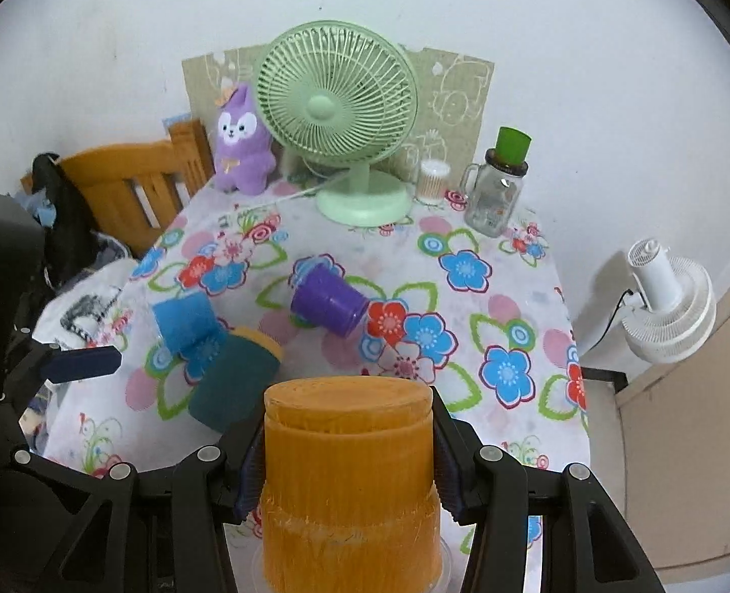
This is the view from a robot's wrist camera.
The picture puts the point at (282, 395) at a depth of three inches.
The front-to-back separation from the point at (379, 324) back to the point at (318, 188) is seven inches.
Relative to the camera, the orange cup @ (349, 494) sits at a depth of three inches.
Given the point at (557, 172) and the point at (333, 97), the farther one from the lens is the point at (557, 172).
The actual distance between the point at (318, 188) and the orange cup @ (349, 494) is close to twenty-two inches.
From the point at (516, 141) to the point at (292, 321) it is sixteen inches.
